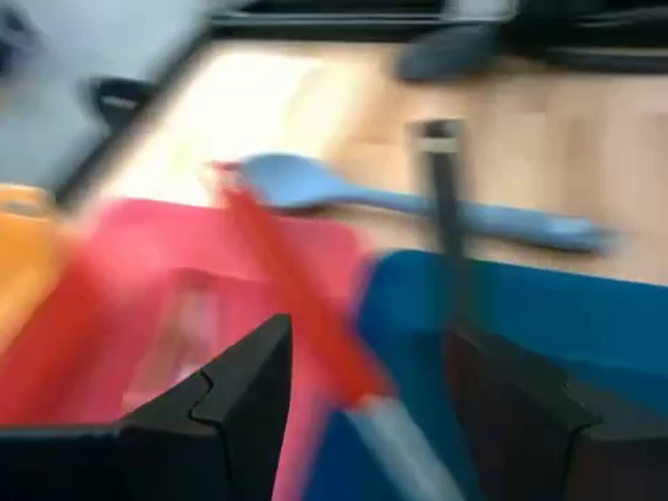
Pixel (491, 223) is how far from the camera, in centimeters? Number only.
30
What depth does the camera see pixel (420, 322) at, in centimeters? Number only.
27
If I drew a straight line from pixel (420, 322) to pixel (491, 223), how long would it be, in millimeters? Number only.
87
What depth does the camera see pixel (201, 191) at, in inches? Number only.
15
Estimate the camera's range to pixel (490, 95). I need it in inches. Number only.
15
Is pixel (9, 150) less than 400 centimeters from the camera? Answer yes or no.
yes
